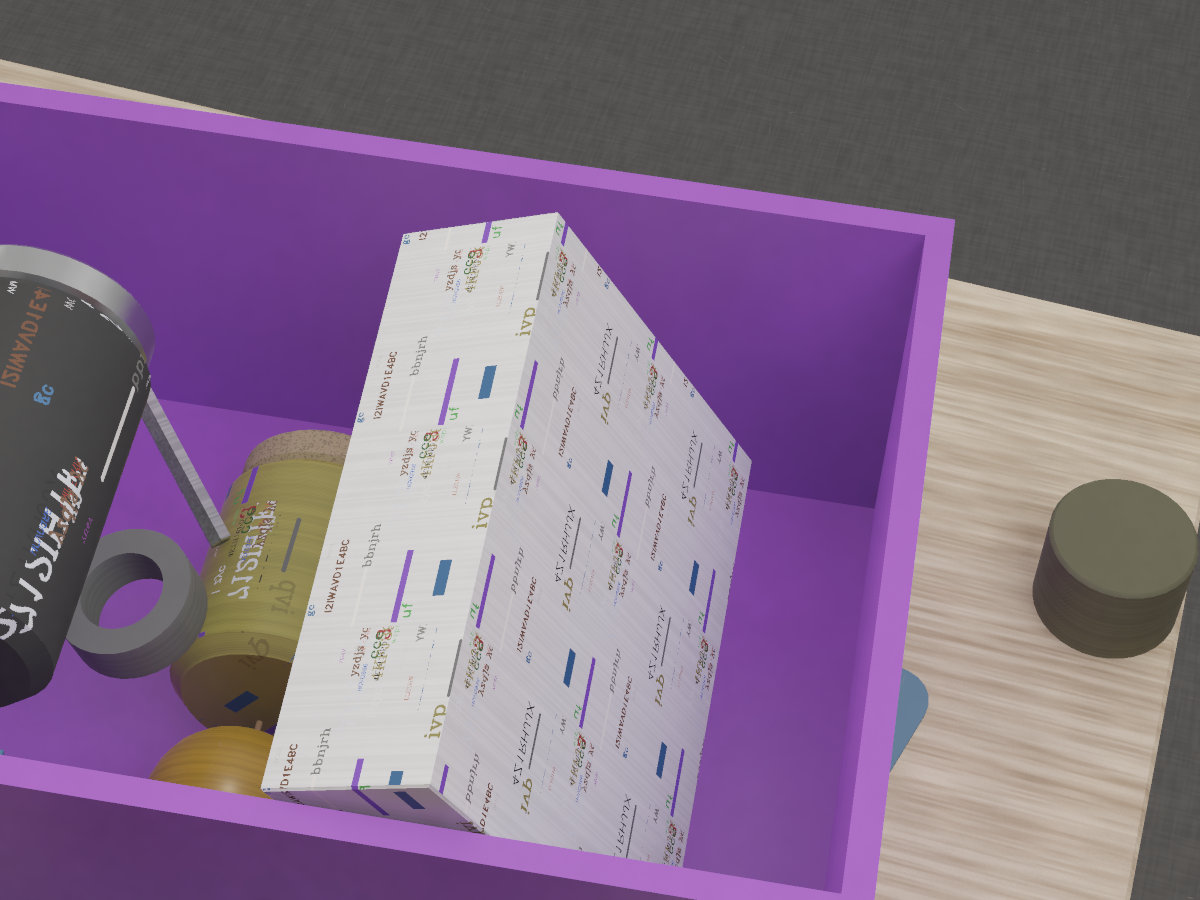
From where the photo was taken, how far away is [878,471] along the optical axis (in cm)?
108.2

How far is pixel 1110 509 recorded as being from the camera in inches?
41.51

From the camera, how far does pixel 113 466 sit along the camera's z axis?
0.904m

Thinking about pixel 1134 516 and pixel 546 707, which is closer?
pixel 546 707

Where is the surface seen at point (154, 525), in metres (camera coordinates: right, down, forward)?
(-0.184, 0.031, 1.085)

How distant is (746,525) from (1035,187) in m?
1.042

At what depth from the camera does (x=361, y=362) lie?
3.559 feet

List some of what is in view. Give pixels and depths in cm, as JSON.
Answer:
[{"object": "cylinder", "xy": [1114, 568], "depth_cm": 103.6}]

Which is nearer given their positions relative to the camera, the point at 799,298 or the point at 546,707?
the point at 546,707

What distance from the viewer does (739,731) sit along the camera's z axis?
40.59 inches

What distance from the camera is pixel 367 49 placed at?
7.033 feet

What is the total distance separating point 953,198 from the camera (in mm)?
2058

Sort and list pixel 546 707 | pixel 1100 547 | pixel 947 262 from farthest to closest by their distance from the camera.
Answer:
pixel 1100 547
pixel 947 262
pixel 546 707

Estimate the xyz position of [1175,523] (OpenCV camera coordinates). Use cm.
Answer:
(23.0, 2.9, 105.1)

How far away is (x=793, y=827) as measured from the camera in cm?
100.5

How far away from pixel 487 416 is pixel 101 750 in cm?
26.1

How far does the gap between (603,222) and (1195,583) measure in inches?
37.42

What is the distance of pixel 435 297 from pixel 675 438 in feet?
0.373
